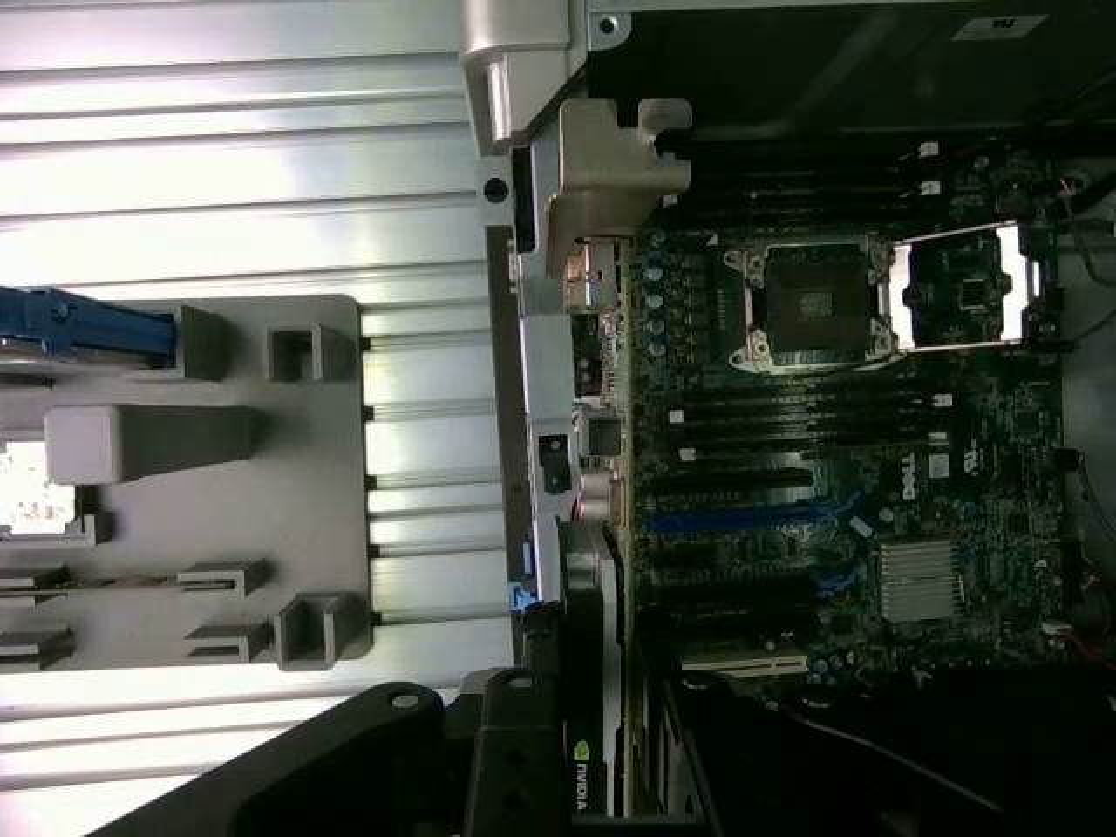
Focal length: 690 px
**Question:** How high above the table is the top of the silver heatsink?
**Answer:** 1.7 cm

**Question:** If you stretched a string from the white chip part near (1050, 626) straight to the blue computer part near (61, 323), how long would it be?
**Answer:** 51.9 cm

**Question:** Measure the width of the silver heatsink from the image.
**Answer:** 4.5 cm

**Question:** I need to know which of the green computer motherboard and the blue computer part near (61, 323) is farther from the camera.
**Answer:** the green computer motherboard

